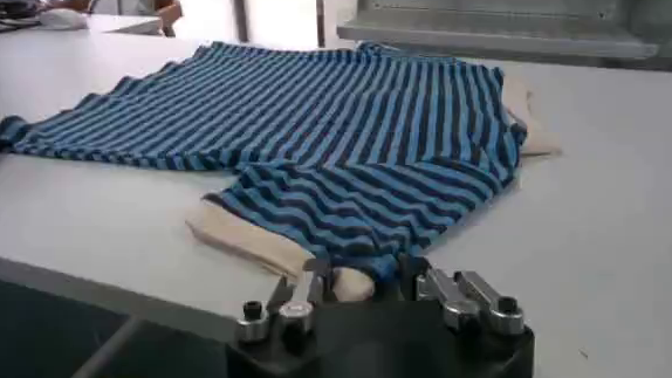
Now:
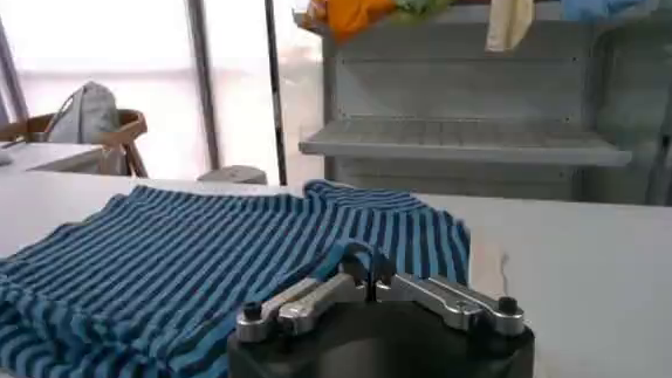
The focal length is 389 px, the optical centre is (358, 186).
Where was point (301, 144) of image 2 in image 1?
[339, 28]
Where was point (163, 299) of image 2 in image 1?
[271, 103]
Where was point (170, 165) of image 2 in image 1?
hidden
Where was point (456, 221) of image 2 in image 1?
[491, 69]
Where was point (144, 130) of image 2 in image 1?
[181, 14]
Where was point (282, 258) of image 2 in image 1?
[353, 86]
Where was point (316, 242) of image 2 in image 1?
[378, 79]
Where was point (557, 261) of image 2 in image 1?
[572, 96]
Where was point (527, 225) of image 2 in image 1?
[550, 77]
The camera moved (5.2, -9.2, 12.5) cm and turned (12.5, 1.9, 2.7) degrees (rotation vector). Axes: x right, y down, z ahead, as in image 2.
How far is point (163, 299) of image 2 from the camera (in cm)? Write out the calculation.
In image 1: (271, 103)
Lens distortion: small
Corrected for the turn = (271, 103) rotated by (-12.5, -1.9, -2.7) degrees = (257, 193)
Parallax in y = 193 - 299 = -106 px
Pixels from centre = 193 - 186 = 7 px
Depth = (focal length * move down - pixels from centre * move ahead) / parallax = (389 * (-9.2) - 7 * 12.5) / (-106) = (-3578.8 - 87.5) / (-106) = -3666.3 / (-106) = 34.6 cm
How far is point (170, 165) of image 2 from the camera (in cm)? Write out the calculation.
In image 1: hidden, so can't triangulate
Estimated depth: about 205.5 cm
